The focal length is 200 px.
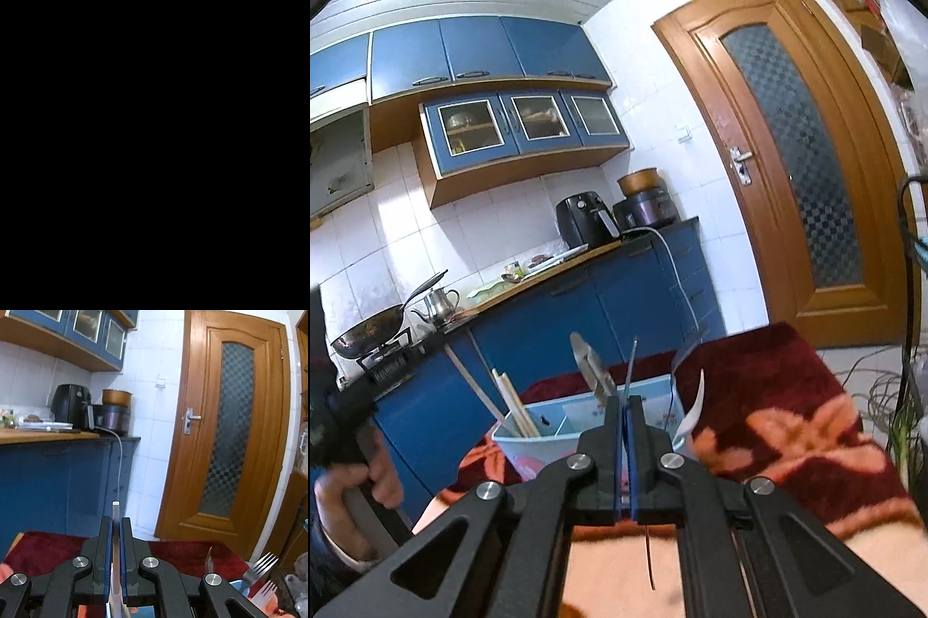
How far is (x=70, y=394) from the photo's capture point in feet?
3.351

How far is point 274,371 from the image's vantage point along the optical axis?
3.872 feet

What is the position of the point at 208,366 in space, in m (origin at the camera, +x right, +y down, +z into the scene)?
(0.409, -0.681, 1.266)

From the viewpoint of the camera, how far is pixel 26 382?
975mm

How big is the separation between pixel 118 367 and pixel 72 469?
99.0cm

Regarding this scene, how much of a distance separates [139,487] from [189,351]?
3.681 feet

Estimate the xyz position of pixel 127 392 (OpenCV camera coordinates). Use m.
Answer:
(-0.179, -0.511, 1.365)

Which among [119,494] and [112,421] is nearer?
[112,421]

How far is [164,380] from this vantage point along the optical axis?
1.443 metres

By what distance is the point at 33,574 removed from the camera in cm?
27.3

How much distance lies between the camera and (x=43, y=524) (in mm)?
738

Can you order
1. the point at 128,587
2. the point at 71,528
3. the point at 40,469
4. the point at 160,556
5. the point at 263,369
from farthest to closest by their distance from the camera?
the point at 263,369 > the point at 71,528 > the point at 40,469 > the point at 160,556 > the point at 128,587

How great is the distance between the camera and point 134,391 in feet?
5.004

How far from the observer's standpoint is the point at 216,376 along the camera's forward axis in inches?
50.02

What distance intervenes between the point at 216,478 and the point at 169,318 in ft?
4.347

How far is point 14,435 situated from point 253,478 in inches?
56.44

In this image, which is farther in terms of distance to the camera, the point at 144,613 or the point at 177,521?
the point at 177,521

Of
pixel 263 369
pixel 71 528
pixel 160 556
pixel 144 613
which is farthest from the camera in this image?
pixel 263 369

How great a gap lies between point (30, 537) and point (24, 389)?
100.6cm

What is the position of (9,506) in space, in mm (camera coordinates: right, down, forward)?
(-492, 146, 548)

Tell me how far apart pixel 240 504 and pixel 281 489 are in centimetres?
34.7

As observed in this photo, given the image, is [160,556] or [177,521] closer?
[160,556]

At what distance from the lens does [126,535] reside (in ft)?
0.330
